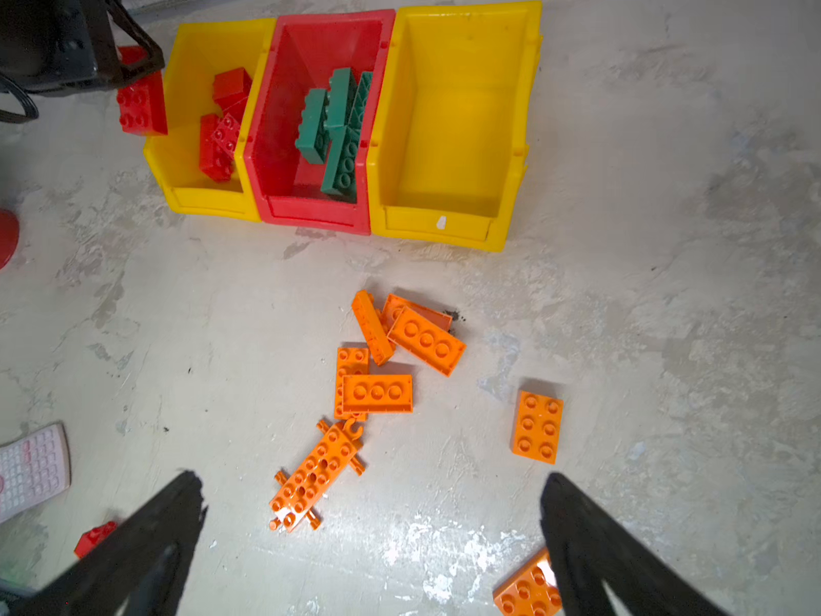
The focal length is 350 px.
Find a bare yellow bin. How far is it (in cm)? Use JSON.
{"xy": [447, 155], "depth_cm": 35.1}
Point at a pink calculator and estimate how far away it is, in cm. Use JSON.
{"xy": [13, 478], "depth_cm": 41.0}
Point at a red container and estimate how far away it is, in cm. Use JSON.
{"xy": [320, 43], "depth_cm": 34.6}
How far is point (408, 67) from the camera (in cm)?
32.4
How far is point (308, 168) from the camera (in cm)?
38.9
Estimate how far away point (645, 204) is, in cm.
30.3
